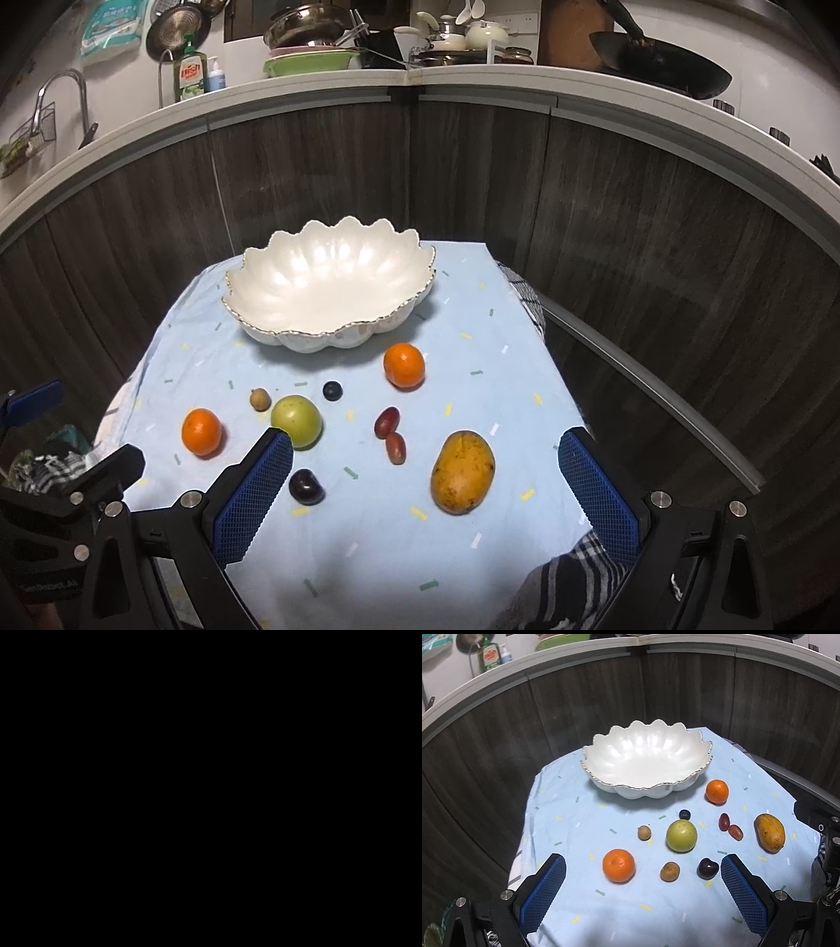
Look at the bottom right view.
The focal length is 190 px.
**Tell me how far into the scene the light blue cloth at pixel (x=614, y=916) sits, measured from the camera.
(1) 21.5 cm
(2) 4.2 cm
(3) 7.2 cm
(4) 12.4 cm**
1

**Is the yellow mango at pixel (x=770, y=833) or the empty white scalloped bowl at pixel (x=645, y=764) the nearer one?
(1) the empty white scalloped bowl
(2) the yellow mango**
2

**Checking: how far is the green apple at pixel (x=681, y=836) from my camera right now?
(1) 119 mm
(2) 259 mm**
2

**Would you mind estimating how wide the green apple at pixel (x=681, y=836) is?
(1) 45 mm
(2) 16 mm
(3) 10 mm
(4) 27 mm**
1

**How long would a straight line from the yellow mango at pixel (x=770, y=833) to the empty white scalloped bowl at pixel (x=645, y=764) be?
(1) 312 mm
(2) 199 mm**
1

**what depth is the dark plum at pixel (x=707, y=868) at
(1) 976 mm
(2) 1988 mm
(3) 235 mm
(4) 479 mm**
3

